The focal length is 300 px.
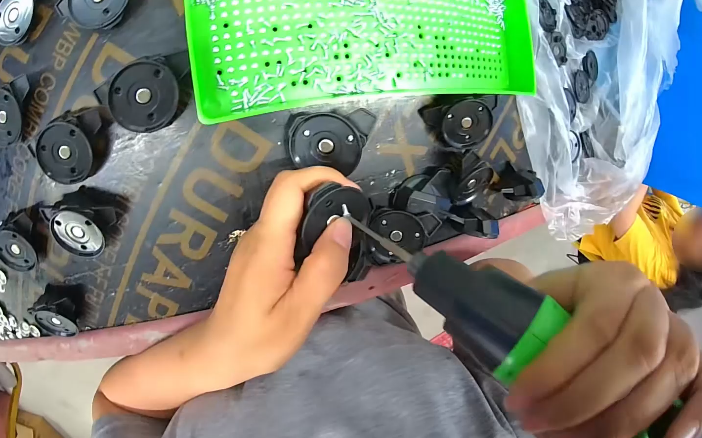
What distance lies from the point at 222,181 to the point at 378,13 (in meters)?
0.149

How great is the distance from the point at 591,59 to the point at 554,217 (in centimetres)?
23.4

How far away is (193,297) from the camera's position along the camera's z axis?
0.198m

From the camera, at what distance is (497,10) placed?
0.184 metres

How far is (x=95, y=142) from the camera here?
0.132 m

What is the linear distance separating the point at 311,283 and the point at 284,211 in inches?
1.51

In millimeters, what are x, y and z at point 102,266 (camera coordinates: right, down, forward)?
(-180, 38, 162)

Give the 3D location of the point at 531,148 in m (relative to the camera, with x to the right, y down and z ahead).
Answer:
(0.187, -0.069, 0.262)

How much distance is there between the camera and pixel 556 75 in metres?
0.219

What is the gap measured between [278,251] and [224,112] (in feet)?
0.276

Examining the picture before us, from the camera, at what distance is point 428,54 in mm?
183

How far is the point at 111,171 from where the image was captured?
0.145 metres

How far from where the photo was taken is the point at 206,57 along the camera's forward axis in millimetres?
136

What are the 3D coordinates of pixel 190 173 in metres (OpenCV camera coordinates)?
(-0.101, -0.029, 0.169)

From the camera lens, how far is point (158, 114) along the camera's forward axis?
0.137 meters

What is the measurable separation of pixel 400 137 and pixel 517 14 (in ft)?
0.543

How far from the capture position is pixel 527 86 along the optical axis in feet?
0.721
